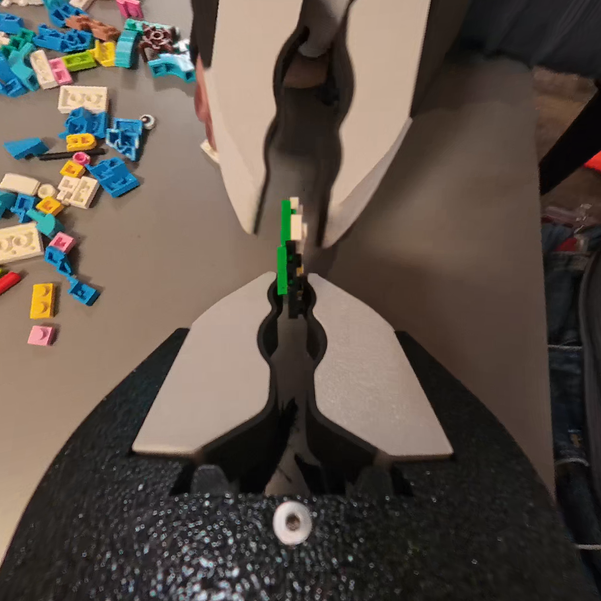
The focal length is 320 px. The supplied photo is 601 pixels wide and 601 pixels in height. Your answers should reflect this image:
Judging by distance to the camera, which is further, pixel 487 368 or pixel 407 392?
pixel 487 368

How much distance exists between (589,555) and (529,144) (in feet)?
0.973

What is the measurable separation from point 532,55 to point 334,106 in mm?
162

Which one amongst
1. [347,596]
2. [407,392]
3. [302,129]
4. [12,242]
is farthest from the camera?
[302,129]

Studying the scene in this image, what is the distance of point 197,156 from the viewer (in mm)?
181

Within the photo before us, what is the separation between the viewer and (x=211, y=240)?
168 mm

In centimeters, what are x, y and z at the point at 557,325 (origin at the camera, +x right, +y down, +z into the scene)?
(21.7, 2.2, 28.0)

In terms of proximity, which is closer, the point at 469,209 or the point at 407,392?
the point at 407,392

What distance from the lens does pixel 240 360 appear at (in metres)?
0.084

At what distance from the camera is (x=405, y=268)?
18.1cm

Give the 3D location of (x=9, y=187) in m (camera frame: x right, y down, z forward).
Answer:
(-0.145, -0.056, 0.154)

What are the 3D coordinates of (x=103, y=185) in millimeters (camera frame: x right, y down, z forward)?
(-103, -60, 163)

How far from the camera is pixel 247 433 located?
0.067 m

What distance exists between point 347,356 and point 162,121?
0.589ft

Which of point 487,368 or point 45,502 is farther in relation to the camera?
point 487,368

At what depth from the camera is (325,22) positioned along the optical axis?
13.1 centimetres

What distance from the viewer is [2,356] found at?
13.7 centimetres

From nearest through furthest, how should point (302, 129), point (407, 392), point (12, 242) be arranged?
point (407, 392) → point (12, 242) → point (302, 129)

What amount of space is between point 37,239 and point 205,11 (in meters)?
0.124

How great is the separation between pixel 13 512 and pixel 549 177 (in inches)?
24.51

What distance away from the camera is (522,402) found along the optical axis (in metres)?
0.169

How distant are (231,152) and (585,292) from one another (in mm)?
305

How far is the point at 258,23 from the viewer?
104mm
